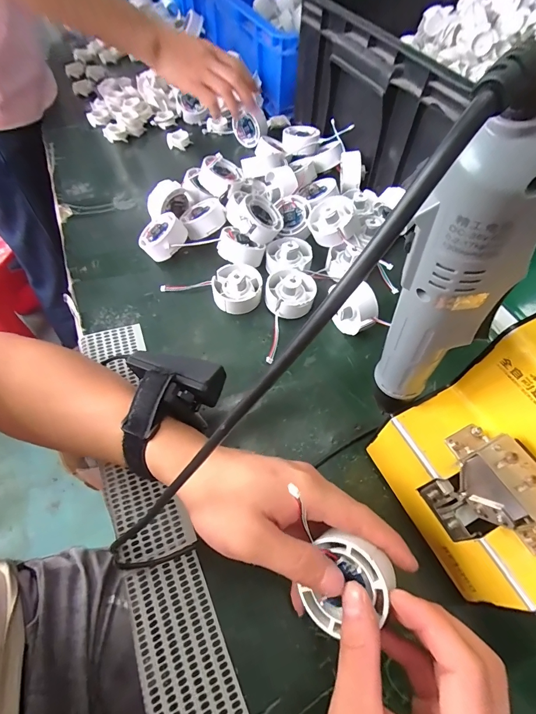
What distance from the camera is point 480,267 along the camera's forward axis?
128mm

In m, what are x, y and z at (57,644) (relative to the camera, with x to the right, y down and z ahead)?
(-0.205, 0.281, 0.337)

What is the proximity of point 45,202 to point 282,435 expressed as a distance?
65.8 cm

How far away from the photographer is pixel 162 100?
0.599m

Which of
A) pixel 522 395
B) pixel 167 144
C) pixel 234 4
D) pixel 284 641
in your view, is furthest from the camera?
pixel 234 4

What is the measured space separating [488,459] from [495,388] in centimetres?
4.6

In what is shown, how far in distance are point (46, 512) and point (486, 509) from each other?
3.604 ft

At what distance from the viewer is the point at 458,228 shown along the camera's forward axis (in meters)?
0.118

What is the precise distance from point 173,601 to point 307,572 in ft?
0.384

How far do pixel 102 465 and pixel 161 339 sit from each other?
0.467ft

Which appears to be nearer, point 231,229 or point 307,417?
point 307,417

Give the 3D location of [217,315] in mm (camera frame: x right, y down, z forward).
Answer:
(-56, -46, 382)

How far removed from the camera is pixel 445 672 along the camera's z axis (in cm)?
15.8

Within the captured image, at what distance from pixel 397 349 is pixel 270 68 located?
614mm

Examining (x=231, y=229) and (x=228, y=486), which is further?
(x=231, y=229)

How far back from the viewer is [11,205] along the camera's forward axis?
610 mm

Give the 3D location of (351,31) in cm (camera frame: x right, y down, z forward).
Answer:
(10.0, -39.1, 41.5)

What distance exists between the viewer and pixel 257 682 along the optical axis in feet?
0.728

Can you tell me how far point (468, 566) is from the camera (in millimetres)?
231

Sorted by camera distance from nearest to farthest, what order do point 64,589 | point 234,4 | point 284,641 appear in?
point 284,641 < point 64,589 < point 234,4

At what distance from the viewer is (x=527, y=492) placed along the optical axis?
0.190 m

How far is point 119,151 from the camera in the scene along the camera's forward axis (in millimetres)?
589
